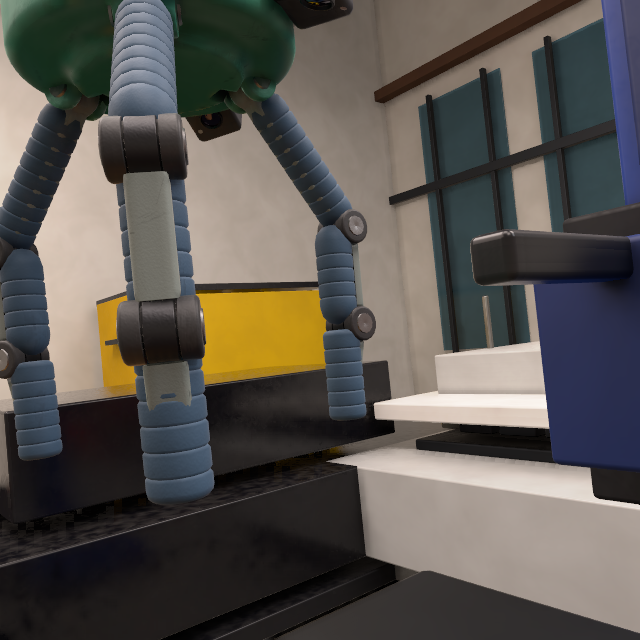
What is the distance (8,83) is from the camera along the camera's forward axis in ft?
13.007

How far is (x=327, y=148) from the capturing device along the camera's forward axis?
18.459 feet

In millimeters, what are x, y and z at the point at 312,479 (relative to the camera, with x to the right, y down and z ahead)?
(-30, 639, 2461)

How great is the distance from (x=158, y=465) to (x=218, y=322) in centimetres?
364.9

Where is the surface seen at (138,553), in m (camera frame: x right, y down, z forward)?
(-0.589, 0.758, 1.996)

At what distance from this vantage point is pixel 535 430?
2.548 metres

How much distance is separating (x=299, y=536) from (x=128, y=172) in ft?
7.936

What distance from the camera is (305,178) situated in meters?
0.255

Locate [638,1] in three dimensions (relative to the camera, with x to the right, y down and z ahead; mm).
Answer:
(437, -437, 843)

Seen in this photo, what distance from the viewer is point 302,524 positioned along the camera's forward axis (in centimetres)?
240.7

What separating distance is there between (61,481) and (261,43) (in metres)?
2.112

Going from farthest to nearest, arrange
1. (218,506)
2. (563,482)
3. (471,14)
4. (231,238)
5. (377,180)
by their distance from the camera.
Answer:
(377,180), (471,14), (231,238), (218,506), (563,482)

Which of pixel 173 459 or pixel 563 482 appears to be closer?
pixel 173 459

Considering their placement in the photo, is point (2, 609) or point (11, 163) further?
point (11, 163)

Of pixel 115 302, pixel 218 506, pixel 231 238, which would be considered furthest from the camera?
pixel 231 238

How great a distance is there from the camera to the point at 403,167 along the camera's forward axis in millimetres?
5998

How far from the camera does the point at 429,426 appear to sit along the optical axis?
3.513m

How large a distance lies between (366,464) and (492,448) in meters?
0.529

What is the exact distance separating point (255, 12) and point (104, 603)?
2.087 m

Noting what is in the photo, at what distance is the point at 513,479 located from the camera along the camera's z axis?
7.013 ft

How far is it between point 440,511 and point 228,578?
31.56 inches

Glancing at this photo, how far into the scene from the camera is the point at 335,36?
228.99 inches

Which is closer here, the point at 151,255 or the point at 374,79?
the point at 151,255
